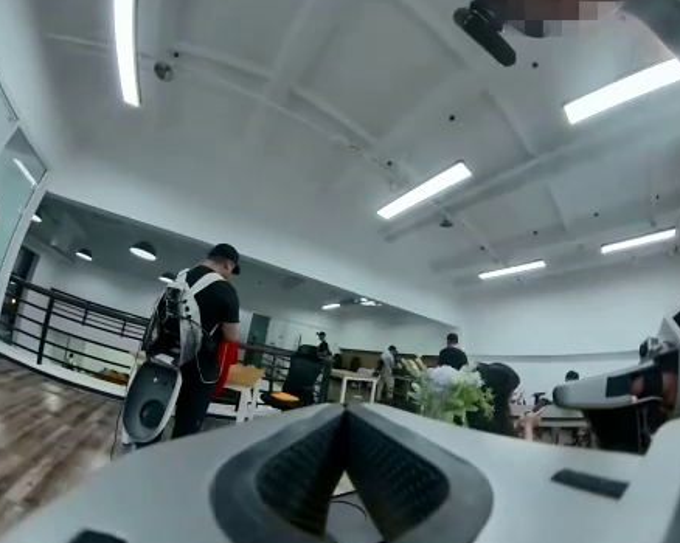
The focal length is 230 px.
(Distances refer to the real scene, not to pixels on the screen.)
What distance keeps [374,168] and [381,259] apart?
5.667 ft

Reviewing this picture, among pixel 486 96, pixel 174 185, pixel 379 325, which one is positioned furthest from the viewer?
pixel 379 325

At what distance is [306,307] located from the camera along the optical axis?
5924mm

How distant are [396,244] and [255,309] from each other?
11.636 ft

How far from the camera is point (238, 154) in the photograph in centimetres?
322.9

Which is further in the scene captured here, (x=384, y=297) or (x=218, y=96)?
(x=384, y=297)

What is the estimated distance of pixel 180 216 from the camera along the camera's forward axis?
2.647 metres

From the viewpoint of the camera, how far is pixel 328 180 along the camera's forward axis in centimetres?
355.1

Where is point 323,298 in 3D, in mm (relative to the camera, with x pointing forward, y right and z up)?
(5808, -411, -680)

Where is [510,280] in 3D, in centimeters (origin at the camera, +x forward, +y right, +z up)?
(456.6, 380.0, -13.4)

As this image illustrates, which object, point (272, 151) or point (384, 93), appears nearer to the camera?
point (384, 93)

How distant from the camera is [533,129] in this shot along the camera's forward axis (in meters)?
1.955

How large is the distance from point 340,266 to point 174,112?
10.973ft

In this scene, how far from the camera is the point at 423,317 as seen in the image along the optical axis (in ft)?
15.410

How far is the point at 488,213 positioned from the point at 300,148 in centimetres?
298.1

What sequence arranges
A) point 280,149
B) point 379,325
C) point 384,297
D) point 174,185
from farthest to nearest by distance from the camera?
1. point 379,325
2. point 384,297
3. point 280,149
4. point 174,185

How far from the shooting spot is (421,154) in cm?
278.1

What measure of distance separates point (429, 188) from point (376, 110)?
115.0cm

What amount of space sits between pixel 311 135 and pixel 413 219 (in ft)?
6.846

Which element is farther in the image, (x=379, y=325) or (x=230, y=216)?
(x=379, y=325)

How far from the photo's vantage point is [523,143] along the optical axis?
214.7 cm

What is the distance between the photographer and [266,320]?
5383 millimetres

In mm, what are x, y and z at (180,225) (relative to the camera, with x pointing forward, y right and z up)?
(2624, -2005, 610)
